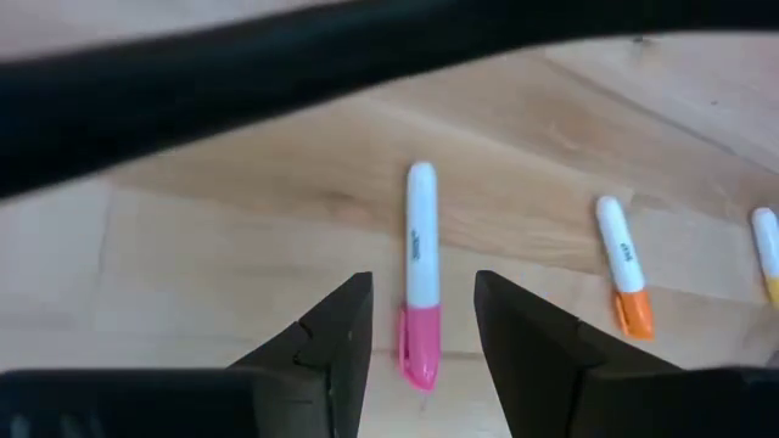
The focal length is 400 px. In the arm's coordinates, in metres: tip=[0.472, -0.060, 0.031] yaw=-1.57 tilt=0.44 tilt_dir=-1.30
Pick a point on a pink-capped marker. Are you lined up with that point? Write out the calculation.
Pink-capped marker: pixel (418, 279)
Where the gripper would land: (377, 253)
Error right in the image ≈ 0.013 m
Error up in the image ≈ -0.010 m
Image right, in the arm's axes = (cos(yaw), sin(yaw)) = (cos(-1.57), sin(-1.57)) = (0.001, -1.000)
Image up, in the arm's axes = (-sin(yaw), cos(yaw)) = (1.000, 0.001)
Move = error right × image right + error up × image up = 0.013 × (0.001, -1.000) + (-0.010) × (1.000, 0.001) = (-0.010, -0.013) m
Target = tip + move = (0.472, -0.060) + (-0.010, -0.013) = (0.462, -0.073) m
Distance to move = √((-0.010)² + (-0.013)²) = 0.016 m
Lined up (within 0.02 m)? 0.016 < 0.02, so yes
